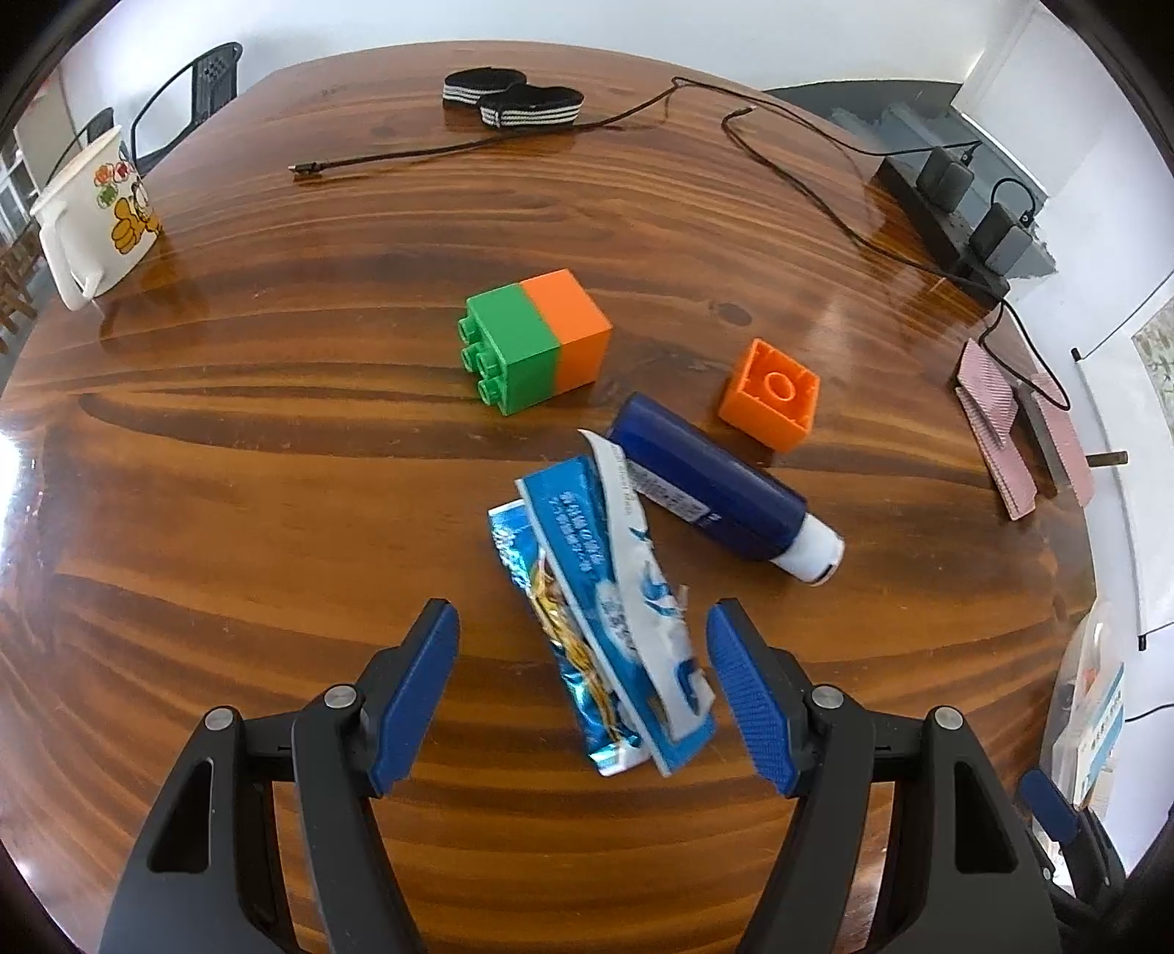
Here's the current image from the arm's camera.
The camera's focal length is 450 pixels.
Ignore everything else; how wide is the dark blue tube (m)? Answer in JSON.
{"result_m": 0.025}
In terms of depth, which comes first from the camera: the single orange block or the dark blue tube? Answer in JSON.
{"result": "dark blue tube"}
